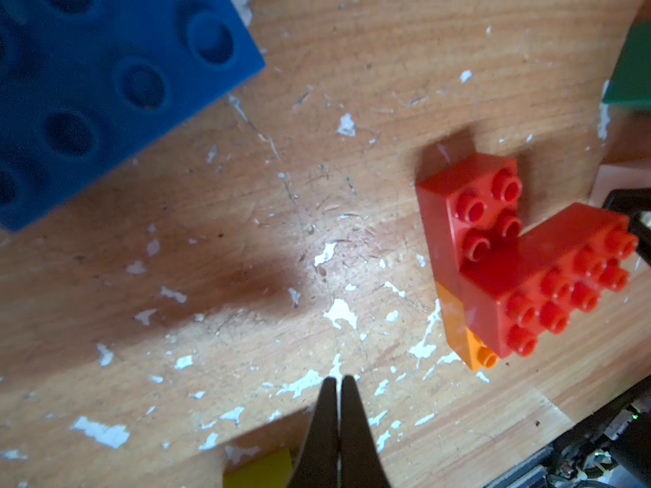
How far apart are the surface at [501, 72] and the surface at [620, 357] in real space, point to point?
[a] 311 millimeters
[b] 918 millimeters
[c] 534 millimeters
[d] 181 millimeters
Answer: [a] 311 millimeters
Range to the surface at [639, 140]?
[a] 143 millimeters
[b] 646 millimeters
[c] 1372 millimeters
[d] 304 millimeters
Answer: [a] 143 millimeters
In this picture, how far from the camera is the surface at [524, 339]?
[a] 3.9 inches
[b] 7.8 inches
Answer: [a] 3.9 inches
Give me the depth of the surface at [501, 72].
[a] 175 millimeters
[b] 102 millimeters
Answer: [b] 102 millimeters
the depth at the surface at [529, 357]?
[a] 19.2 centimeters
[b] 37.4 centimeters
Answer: [a] 19.2 centimeters
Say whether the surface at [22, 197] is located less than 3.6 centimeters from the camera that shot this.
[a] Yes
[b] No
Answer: [b] No
